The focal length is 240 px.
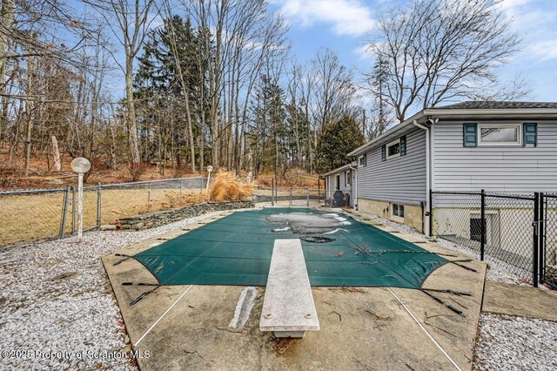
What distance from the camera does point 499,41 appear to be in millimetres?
12094

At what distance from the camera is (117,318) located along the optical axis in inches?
85.0

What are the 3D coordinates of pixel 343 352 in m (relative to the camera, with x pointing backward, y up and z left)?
(-1.71, -1.20, -0.47)

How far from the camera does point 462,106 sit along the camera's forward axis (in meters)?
6.47

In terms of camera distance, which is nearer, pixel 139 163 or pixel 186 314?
pixel 186 314

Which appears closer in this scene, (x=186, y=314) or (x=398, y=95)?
(x=186, y=314)

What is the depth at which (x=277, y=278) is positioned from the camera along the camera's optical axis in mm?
2301

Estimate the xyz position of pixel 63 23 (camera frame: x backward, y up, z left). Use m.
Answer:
(-3.15, 2.15, 2.86)

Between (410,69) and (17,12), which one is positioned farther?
(410,69)

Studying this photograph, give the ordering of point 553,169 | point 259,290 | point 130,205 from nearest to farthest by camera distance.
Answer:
point 259,290, point 553,169, point 130,205

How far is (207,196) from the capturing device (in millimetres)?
10312

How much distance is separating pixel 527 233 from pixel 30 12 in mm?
10259

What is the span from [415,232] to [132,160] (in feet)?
48.2

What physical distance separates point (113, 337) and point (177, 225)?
4994 millimetres

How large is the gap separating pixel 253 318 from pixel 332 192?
1518cm

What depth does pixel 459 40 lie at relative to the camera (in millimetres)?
13641

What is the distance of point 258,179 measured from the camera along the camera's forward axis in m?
22.1

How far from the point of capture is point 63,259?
3.64 metres

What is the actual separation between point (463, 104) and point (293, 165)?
69.0 feet

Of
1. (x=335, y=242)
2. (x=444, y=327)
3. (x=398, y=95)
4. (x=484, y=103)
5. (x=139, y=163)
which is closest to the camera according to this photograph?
(x=444, y=327)

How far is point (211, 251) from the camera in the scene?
155 inches

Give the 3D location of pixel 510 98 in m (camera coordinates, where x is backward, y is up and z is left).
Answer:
(-12.55, 4.57, -12.23)

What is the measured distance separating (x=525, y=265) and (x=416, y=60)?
15897 mm
